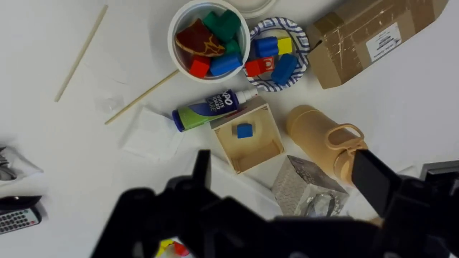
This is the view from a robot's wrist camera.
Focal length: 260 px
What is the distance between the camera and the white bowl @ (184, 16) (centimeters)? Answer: 48.9 centimeters
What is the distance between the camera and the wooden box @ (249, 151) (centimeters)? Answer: 66.6 centimeters
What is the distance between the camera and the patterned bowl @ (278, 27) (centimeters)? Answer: 53.3 centimeters
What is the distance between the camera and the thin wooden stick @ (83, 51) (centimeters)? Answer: 51.7 centimeters
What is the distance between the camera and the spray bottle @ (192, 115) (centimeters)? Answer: 55.4 centimeters
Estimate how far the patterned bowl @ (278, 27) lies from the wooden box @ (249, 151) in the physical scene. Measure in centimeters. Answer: 29.7 centimeters
